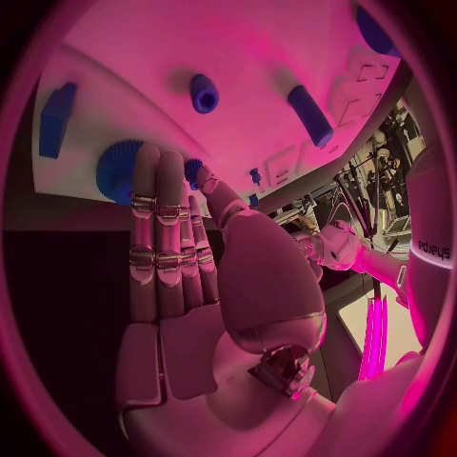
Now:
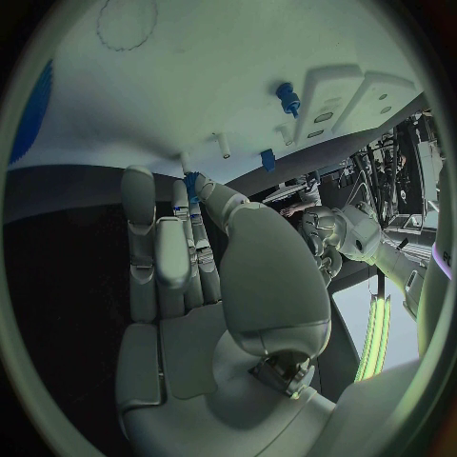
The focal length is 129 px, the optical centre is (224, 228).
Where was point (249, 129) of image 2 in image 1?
[238, 189]
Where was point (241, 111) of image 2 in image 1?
[232, 183]
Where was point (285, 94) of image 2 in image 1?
[253, 174]
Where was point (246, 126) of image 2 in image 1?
[236, 188]
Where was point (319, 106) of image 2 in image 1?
[276, 170]
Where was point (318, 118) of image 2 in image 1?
[279, 174]
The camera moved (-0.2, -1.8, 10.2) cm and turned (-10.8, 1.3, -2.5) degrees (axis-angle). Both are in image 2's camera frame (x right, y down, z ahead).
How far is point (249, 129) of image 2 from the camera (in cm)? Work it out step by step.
Same point in image 1: (238, 189)
Lens distortion: too large to triangulate
Depth by eye ≈ 11.8 cm
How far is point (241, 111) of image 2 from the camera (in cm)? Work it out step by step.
Same point in image 1: (232, 183)
Lens distortion: too large to triangulate
Depth by eye ≈ 9.0 cm
